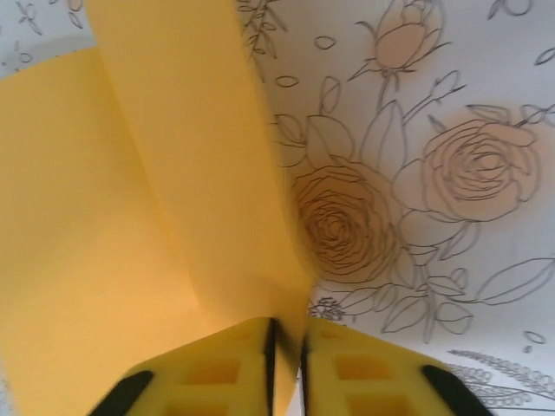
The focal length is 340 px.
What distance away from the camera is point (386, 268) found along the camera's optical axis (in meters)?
0.102

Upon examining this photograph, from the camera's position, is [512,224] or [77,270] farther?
[77,270]

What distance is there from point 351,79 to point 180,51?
2.35 inches

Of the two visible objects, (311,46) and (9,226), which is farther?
(9,226)

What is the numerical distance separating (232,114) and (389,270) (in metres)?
0.071

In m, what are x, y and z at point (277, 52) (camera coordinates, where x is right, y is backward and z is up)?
(-0.001, -0.103, 0.048)

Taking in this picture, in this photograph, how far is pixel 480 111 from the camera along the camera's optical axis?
0.083m

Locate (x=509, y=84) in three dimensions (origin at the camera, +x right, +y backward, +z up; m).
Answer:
(0.054, -0.079, 0.029)

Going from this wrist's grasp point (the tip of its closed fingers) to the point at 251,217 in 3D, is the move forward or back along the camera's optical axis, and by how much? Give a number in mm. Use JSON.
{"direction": "forward", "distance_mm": 23}

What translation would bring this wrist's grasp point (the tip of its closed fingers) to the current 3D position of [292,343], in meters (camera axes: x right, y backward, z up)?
(0.002, -0.002, -0.004)

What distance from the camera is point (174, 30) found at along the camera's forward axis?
11.3 cm

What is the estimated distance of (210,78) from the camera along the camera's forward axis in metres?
0.112

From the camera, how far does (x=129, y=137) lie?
0.137 meters

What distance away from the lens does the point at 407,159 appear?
3.65 inches

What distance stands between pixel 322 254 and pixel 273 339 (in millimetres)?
33

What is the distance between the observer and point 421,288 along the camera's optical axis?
0.098 m

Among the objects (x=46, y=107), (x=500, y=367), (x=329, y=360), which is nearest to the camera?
(x=329, y=360)

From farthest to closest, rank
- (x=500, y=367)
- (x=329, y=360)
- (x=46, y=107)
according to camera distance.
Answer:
(x=46, y=107) > (x=500, y=367) > (x=329, y=360)

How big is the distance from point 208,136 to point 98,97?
58 mm

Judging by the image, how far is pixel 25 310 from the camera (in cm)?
16.2

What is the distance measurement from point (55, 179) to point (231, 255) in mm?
89

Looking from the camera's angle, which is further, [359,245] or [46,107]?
[46,107]

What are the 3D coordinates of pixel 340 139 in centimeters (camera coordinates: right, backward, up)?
(1.8, -10.0, 2.0)

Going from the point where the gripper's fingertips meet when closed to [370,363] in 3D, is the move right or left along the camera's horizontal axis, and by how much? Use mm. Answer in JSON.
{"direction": "right", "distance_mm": 17}

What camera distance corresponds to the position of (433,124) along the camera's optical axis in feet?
0.289

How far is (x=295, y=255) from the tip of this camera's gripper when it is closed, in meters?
0.028

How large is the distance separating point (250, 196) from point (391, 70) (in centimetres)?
5.8
